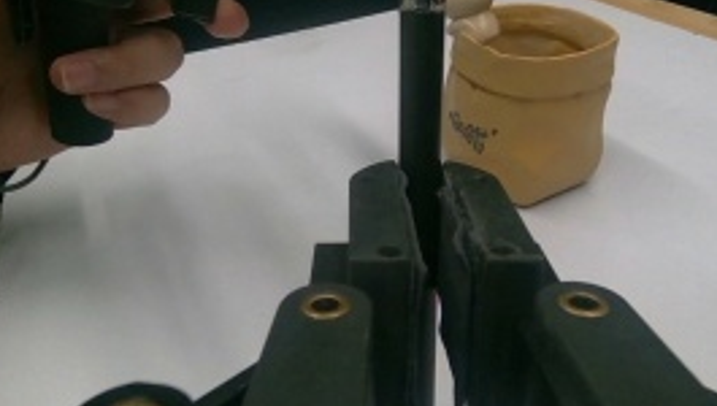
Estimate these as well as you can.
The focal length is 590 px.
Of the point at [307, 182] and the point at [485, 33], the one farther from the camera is the point at [307, 182].
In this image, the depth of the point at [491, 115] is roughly 268mm.
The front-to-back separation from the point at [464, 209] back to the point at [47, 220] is 222mm.
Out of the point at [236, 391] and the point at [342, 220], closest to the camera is the point at [236, 391].
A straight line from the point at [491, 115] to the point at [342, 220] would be 87mm long.
